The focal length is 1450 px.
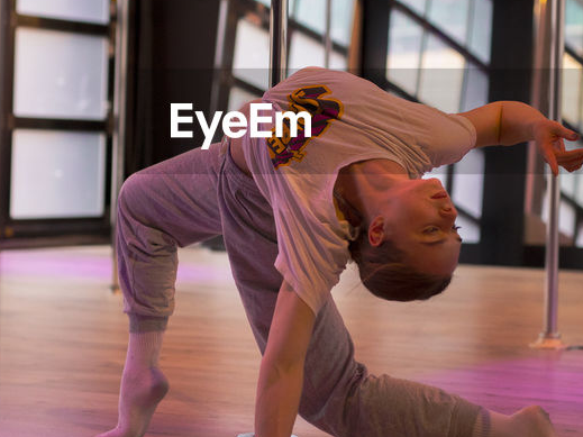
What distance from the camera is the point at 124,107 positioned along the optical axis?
4700 millimetres

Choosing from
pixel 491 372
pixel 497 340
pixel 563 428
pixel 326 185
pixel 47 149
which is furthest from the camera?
pixel 47 149

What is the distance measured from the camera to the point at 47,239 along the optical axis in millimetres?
9203

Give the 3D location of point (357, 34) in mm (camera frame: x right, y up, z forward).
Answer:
(395, 1100, 8601)

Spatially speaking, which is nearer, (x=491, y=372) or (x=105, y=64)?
(x=491, y=372)

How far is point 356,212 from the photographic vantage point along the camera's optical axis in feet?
7.13

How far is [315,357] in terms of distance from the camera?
2290mm

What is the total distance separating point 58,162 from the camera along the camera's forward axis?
31.0 ft

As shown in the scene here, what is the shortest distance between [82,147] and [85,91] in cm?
37

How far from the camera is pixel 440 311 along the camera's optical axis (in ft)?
17.8

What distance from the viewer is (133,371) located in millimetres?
2707

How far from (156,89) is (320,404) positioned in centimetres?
93

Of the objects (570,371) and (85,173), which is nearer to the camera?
(570,371)

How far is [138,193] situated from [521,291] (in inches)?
163

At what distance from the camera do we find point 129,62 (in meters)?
10.0

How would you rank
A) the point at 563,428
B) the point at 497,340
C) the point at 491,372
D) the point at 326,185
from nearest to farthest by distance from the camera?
the point at 326,185, the point at 563,428, the point at 491,372, the point at 497,340

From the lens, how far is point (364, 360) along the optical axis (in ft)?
12.8

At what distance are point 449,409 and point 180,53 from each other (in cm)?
753

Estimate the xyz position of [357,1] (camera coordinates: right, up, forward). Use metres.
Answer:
(0.40, 1.29, 8.59)

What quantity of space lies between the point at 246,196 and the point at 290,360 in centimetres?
42

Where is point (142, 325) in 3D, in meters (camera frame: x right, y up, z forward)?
(-0.27, -0.19, 2.68)

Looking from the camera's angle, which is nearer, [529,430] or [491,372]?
[529,430]

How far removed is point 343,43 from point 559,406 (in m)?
5.47
